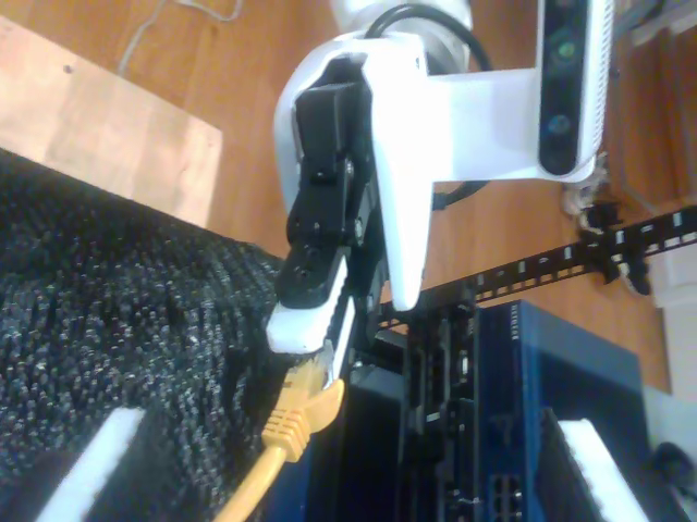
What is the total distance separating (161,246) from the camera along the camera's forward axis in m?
0.581

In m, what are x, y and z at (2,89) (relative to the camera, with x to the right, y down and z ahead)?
(-0.317, -0.152, 0.599)

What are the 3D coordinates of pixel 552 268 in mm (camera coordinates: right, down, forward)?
(168, 8, 570)

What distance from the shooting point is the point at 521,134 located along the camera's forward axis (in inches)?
12.20

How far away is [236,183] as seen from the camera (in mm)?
1960

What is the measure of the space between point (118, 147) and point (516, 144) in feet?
1.642

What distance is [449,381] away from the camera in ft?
1.920

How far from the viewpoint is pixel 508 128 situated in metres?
0.310

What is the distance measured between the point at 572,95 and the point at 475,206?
2.395m

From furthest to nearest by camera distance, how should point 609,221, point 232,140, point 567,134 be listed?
point 609,221 > point 232,140 > point 567,134

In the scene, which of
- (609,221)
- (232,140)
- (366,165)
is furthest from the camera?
(609,221)

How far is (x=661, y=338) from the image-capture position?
344.7 cm

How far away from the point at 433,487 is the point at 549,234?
2593 mm

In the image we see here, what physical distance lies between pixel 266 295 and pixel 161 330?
0.116m

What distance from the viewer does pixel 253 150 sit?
6.672ft

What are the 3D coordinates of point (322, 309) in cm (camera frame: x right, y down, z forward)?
(-1.2, 1.8, 23.0)

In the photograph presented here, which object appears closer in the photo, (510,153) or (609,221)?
(510,153)

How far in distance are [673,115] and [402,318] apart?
3115mm

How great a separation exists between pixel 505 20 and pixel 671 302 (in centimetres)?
172.5

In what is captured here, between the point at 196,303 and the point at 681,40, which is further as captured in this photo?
the point at 681,40

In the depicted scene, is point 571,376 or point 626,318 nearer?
point 571,376

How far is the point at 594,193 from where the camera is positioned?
3.146m

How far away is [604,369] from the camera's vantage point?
2.056 ft
